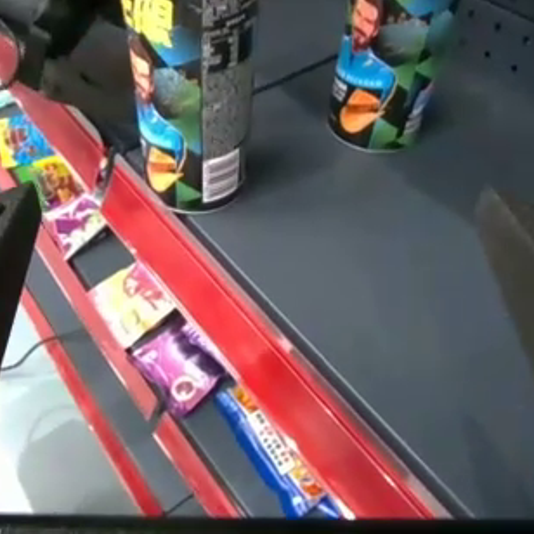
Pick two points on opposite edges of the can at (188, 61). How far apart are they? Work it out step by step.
Actual size ≈ 5.8 cm
Edges: (132, 61), (250, 61)
Size in pixels = 250 - 132 = 118 px
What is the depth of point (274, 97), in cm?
43.9
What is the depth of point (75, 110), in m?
0.421
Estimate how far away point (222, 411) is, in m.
0.683
